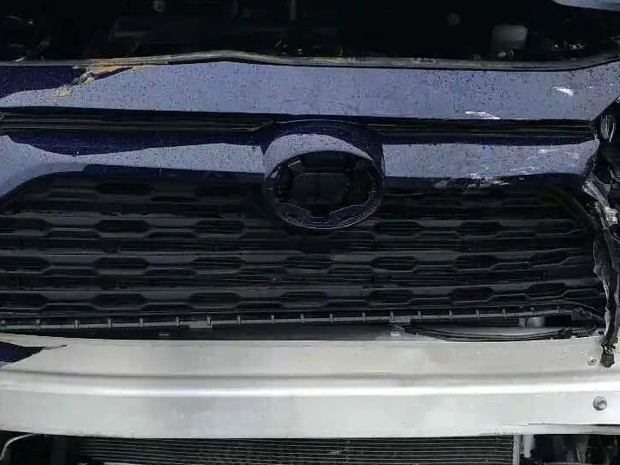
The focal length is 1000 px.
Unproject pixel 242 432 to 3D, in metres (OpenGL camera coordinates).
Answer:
(-0.11, -0.33, -1.68)

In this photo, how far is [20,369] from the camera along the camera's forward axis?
167cm

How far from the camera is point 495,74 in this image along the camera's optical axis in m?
1.73

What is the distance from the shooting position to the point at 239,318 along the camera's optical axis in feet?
5.58

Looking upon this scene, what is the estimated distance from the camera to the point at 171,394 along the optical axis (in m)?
1.66

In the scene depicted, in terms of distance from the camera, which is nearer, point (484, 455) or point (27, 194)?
point (27, 194)

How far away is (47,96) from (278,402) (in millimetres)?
629

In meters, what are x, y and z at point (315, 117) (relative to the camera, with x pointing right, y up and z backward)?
(0.01, 0.19, -1.61)

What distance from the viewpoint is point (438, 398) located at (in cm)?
171

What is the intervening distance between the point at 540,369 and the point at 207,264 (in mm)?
600

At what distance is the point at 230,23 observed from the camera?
2343 millimetres

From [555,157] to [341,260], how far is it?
1.29 ft

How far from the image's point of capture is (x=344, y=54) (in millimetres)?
2206

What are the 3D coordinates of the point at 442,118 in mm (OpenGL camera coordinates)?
(216, 186, -1643)

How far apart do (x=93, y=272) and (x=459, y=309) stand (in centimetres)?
63

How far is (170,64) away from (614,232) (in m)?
0.81

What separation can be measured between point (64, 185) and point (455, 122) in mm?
644

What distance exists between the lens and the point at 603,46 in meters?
1.96

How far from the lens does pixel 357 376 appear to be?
1711 millimetres
